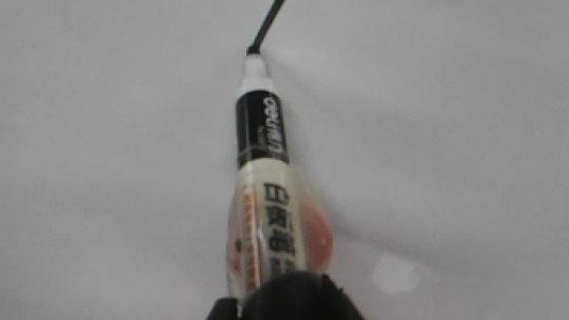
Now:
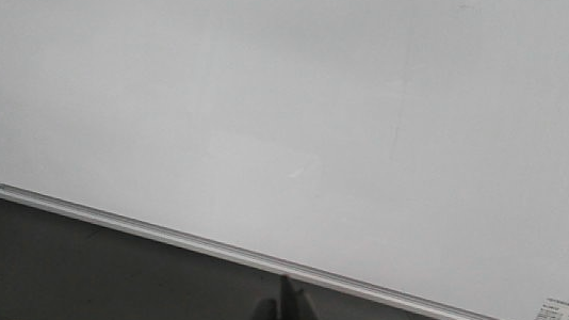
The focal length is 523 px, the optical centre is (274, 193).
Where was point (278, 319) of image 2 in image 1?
on the gripper
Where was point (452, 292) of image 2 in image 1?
out of view
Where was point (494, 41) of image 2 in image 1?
out of view
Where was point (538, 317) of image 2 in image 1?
out of view
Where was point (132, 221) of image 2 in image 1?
out of view
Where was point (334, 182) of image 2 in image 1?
out of view
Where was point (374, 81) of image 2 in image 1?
out of view
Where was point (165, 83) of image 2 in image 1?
out of view
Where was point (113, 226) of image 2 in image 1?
out of view
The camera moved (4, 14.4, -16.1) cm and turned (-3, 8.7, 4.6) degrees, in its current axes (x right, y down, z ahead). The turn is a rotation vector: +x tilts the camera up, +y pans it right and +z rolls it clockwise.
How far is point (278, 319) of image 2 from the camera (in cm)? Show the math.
Same point in image 1: it moves with the camera, so can't triangulate
Depth ~ 10.1 cm
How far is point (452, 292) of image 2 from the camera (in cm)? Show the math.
Same point in image 1: out of view, so can't triangulate
Depth ~ 45.0 cm
